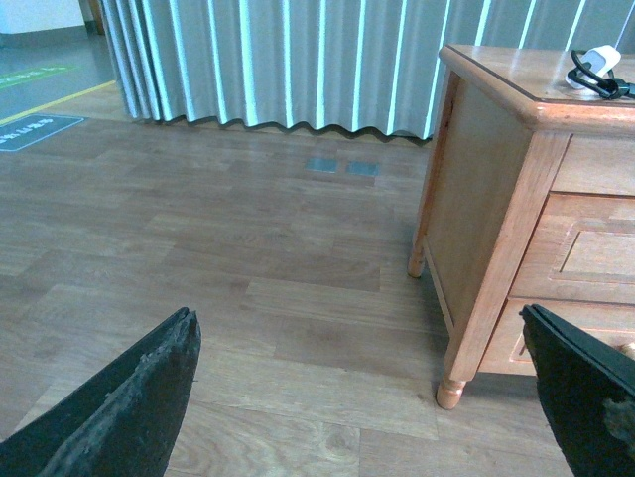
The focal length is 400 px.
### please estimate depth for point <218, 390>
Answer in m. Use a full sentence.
Point <218, 390> sits 0.692 meters from the camera.

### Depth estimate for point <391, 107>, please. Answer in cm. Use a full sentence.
Point <391, 107> has a depth from the camera of 180.9 centimeters.

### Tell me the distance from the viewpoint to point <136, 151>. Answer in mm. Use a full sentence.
Looking through the camera, point <136, 151> is about 1647 millimeters away.

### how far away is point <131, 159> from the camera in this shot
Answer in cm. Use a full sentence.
The depth of point <131, 159> is 157.1 centimeters.

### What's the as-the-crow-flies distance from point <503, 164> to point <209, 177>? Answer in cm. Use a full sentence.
Taking depth into account, point <503, 164> and point <209, 177> are 117.5 centimeters apart.

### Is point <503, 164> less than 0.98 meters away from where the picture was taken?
Yep.

